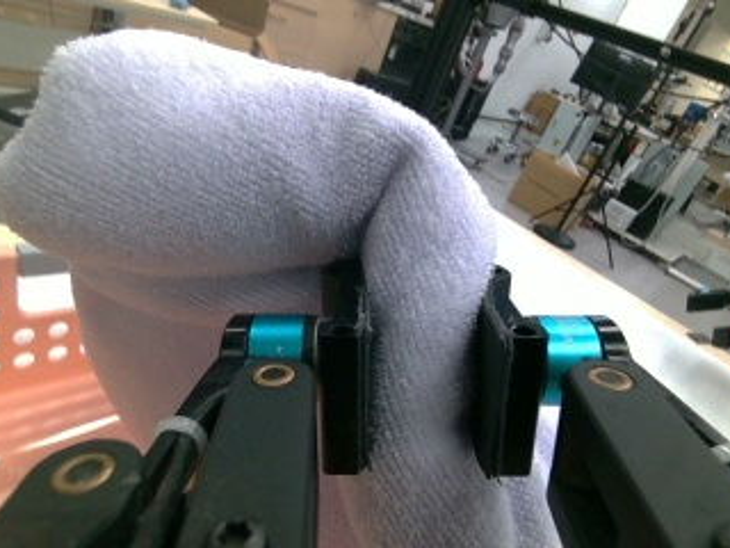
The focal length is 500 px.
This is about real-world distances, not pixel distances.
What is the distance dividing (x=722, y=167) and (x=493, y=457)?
409.5cm

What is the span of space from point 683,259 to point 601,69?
1436 mm

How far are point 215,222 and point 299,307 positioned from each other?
0.084 ft

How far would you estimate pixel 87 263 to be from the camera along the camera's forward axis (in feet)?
0.315

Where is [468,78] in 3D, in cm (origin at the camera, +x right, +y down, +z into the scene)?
(76.1, -143.2, 361.8)

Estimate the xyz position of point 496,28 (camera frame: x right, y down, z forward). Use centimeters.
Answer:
(90.3, -169.1, 339.0)

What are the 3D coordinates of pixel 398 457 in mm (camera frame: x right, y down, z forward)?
(6, 31, 83)

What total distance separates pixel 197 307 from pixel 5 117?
7.395ft

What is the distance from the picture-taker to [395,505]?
84 mm

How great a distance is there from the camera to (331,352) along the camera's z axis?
7.5cm

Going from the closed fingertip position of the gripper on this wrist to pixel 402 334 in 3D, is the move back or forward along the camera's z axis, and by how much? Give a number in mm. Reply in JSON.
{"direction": "back", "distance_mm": 28}

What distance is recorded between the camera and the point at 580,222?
10.603ft

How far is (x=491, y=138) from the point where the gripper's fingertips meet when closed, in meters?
4.642

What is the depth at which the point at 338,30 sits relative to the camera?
9.921ft

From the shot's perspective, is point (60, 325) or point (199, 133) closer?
point (199, 133)

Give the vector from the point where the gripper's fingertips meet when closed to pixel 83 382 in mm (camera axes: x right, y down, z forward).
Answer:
(-168, 55, 162)

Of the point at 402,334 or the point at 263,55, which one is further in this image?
the point at 263,55

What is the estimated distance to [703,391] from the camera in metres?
0.547

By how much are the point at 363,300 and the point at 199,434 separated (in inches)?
1.33

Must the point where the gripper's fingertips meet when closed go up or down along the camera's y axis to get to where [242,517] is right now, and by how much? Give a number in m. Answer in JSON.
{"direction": "down", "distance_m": 0.017}

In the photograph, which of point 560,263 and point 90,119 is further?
point 560,263

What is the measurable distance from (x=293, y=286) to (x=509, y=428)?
0.162 ft

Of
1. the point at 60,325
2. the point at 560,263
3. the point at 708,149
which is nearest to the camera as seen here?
the point at 60,325

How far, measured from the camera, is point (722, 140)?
3225mm

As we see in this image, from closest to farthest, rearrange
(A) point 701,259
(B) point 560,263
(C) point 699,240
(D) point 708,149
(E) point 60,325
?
(E) point 60,325 < (B) point 560,263 < (D) point 708,149 < (A) point 701,259 < (C) point 699,240

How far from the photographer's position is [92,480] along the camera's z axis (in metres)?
0.053

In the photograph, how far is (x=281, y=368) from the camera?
2.84 inches
